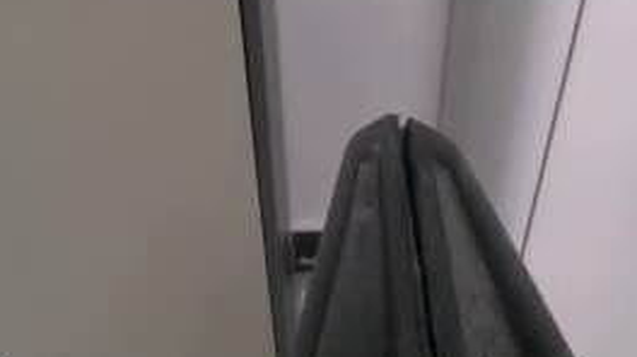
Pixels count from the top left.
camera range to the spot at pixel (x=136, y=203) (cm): 48.3
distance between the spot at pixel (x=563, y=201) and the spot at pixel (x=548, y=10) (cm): 14.2
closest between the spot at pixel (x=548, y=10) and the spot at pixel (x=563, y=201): spot at pixel (x=548, y=10)
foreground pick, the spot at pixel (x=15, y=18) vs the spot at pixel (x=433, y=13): spot at pixel (x=15, y=18)
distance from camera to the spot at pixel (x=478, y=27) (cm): 55.6
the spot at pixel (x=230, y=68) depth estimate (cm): 42.0
